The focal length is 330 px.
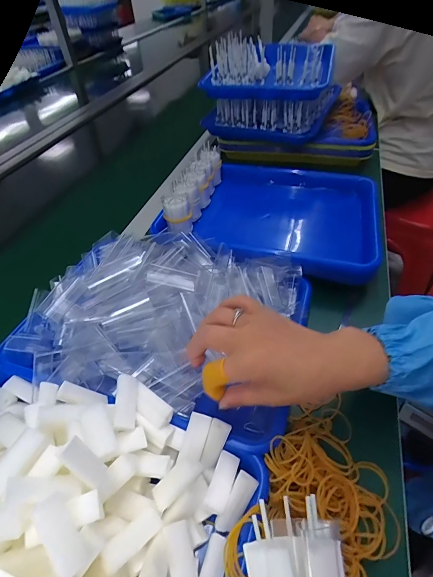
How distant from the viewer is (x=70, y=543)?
200 millimetres

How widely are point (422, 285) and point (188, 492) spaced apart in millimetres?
1343

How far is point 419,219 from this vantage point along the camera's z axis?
4.079 ft

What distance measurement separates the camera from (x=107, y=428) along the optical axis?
0.27 metres

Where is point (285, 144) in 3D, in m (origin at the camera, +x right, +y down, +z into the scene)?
(0.146, -0.308, 0.709)

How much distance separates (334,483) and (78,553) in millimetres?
204

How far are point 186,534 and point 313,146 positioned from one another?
0.72 m

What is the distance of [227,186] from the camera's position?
63.7 cm

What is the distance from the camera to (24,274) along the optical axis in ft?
5.21

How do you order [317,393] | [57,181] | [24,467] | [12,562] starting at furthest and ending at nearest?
[57,181]
[317,393]
[24,467]
[12,562]

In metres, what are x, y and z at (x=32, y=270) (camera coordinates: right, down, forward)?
(-0.883, -0.088, 1.595)

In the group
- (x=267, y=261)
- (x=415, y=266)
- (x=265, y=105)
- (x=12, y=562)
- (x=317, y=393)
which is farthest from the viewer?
(x=415, y=266)

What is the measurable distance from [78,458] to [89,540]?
1.95 inches

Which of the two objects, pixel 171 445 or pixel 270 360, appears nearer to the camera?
pixel 270 360

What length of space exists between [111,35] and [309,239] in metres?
2.13

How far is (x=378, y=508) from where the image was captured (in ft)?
0.93

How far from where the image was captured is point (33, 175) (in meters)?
1.71

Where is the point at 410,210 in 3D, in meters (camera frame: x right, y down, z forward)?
(0.683, -0.275, 1.169)

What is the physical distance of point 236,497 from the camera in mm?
266

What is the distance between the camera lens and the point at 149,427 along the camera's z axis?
29.2cm

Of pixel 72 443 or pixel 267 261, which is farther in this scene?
pixel 267 261

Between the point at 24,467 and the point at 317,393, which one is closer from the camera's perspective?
the point at 24,467

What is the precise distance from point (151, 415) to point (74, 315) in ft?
0.55
